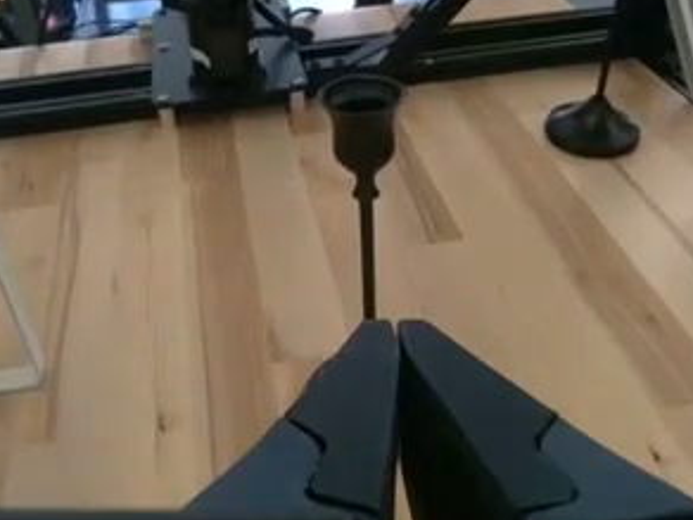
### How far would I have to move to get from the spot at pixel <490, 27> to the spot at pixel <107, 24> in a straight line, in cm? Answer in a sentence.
The estimated distance from the spot at pixel <107, 24> to the spot at pixel <490, 27> is 224.1 centimetres.

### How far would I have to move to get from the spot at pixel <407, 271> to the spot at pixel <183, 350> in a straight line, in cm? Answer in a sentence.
The estimated distance from the spot at pixel <183, 350> to the spot at pixel <407, 271> is 14.5 centimetres.

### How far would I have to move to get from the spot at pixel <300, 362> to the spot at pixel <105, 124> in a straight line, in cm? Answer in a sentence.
The estimated distance from the spot at pixel <105, 124> to the spot at pixel <300, 362> is 33.8 centimetres.

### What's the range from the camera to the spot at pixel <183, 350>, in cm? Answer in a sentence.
From the lens, the spot at pixel <183, 350> is about 44.0 centimetres away.

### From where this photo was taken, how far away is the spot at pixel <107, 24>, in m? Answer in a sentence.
The camera sees the spot at pixel <107, 24> at a depth of 2.649 metres.

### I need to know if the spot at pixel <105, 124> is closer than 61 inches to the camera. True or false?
True

